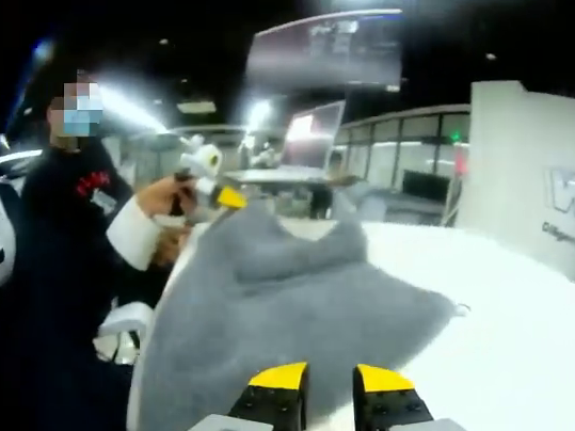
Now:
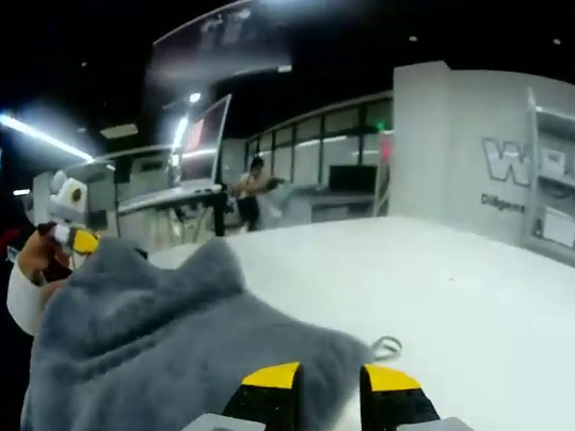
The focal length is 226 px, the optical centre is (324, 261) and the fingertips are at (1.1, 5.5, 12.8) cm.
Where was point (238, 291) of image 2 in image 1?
[361, 262]
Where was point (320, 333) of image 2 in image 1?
[430, 295]
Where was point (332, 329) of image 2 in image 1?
[439, 293]
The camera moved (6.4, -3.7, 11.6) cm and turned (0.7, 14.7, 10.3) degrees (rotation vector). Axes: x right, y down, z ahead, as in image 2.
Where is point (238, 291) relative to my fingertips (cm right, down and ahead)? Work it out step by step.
Same point in image 1: (361, 262)
Lens distortion: too large to triangulate
Estimated depth ~ 24.8 cm
Right of the camera ~ -10.0 cm
Down from the camera ~ 3.6 cm
From the fingertips = (right, down, depth) - fingertips = (-10.0, 3.6, 24.8) - (1.1, 5.5, 12.8) = (-11.1, -1.9, 12.0) cm
Would the fingertips close on that exact spot? no
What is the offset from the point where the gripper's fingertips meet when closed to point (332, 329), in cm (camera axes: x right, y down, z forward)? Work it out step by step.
Same point in image 1: (439, 293)
Lens distortion: large, but it has little effect on this depth
Without the rotation = (439, 293) rotated by (-0.7, -14.7, -10.3) degrees = (377, 279)
Parallax in y = 279 - 329 = -50 px
Pixels from centre = 279 - 261 = 18 px
Depth = (focal length * move down - pixels from centre * move ahead) / parallax = (226 * (-3.7) - 18 * 11.6) / (-50) = (-836.2 - 208.8) / (-50) = -1045 / (-50) = 20.9 cm
Right of the camera ~ 0.8 cm
Down from the camera ~ 6.5 cm
From the fingertips = (right, down, depth) - fingertips = (0.8, 6.5, 20.9) - (1.1, 5.5, 12.8) = (-0.3, 1.0, 8.1) cm
Would the fingertips close on that exact spot? no
